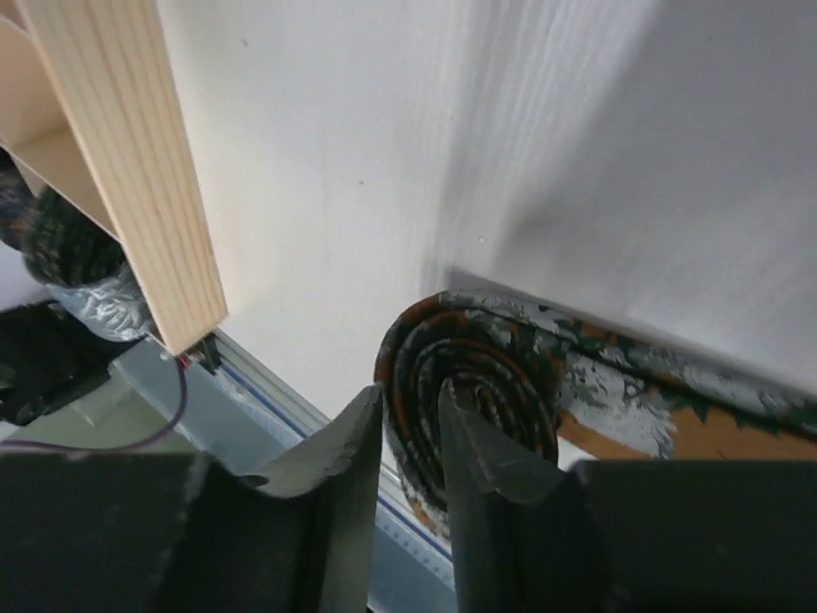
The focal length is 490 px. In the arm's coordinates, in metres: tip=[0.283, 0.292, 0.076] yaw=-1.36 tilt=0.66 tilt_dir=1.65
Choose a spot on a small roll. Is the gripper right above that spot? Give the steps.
Small roll: at (479, 364)
Going straight down, the gripper lands at: (487, 287)
Error right in the image ≈ 0.009 m
Error up in the image ≈ -0.020 m
Image right, in the arm's axes = (cos(yaw), sin(yaw)) = (cos(-1.36), sin(-1.36)) = (0.209, -0.978)
Image up, in the arm's axes = (-sin(yaw), cos(yaw)) = (0.978, 0.209)
Move = error right · image right + error up · image up = 0.009 · (0.209, -0.978) + (-0.020) · (0.978, 0.209) = (-0.018, -0.013) m
Target = tip + move = (0.283, 0.292) + (-0.018, -0.013) = (0.265, 0.279) m
Length of the move = √((-0.018)² + (-0.013)²) = 0.022 m
Lined up (within 0.02 m)? 0.022 ≥ 0.02, so no
